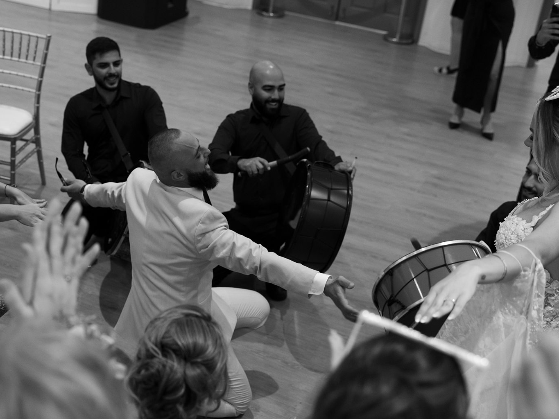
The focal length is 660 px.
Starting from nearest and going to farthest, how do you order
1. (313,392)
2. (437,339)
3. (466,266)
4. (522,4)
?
(466,266)
(437,339)
(313,392)
(522,4)

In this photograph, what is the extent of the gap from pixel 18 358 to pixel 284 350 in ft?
7.79

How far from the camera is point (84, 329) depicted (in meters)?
1.19

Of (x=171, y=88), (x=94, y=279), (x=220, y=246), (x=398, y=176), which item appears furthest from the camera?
(x=171, y=88)

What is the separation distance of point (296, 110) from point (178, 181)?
1.44m

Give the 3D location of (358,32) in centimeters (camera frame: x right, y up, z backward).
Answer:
(106, 238, -883)

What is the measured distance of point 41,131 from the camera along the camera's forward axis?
4.92 metres

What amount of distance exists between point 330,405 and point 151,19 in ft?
24.5

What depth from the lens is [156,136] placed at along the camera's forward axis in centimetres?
254

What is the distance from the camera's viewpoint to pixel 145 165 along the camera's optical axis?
3.04 metres

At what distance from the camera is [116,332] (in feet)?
8.79

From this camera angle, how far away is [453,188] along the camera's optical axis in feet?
16.3

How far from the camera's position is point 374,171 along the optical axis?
16.6 ft

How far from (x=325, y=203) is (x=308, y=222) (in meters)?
0.12

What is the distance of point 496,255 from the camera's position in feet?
5.61

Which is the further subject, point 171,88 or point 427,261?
point 171,88

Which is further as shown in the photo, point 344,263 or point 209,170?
point 344,263

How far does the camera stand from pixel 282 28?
28.1 feet

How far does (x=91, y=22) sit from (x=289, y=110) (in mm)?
4872

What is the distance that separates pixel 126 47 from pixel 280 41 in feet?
6.49

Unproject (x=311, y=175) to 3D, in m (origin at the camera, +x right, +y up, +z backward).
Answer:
(0.15, 0.16, -3.03)

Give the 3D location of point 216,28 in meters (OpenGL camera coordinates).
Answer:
(-0.80, 2.28, -8.25)
